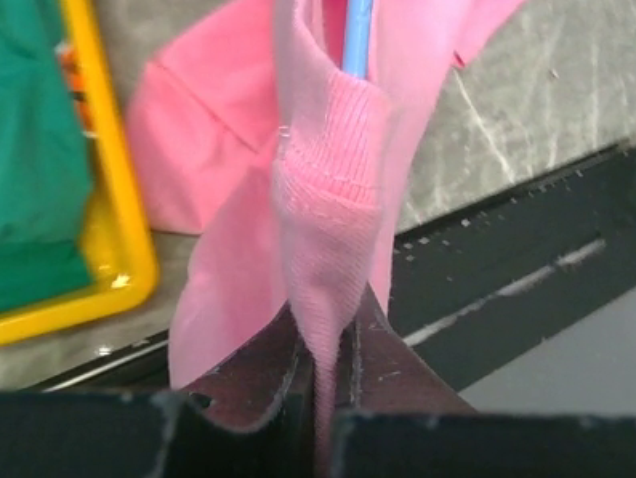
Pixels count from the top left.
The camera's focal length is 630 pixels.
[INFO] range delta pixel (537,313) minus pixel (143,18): 9.9 cm.
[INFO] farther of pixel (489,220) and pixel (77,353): Pixel (489,220).
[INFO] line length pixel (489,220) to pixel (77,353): 30.1 cm.
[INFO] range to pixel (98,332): 38.3 cm.
